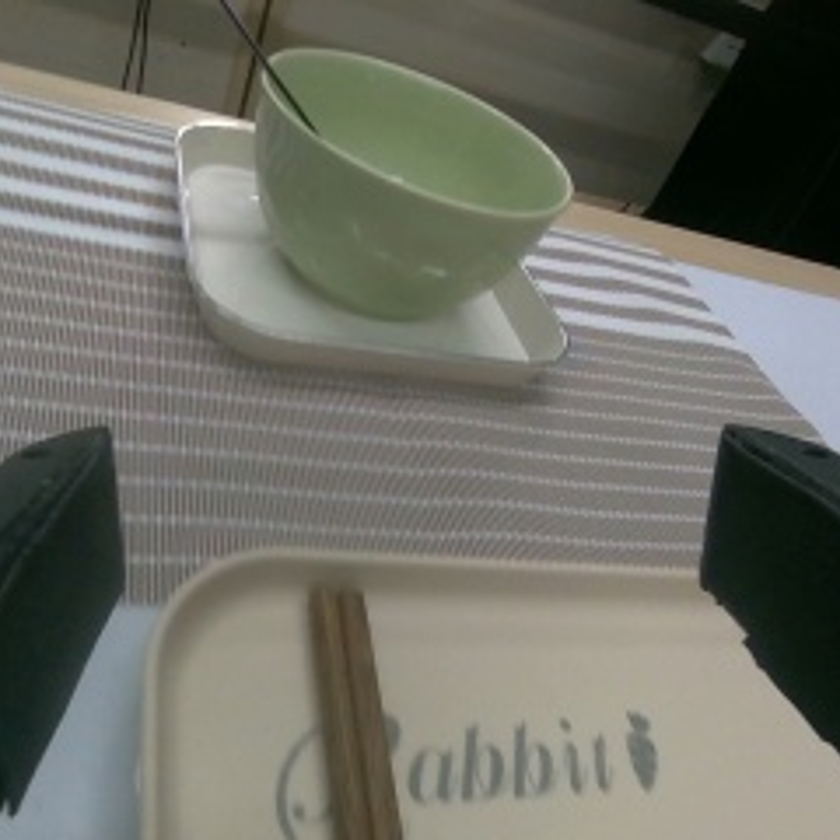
[request] What is the true 3D distance from the brown chopstick at (358, 750) to the bowl at (414, 197)? (Unit: inches)
[reply] 6.2in.
[request] Am I right that the bowl is wider than 6.5in? True or false?
[reply] False.
[request] How far off is the tray at (358, 344) from whoever took this picture? (Unit: inches)
[reply] 10.4in.
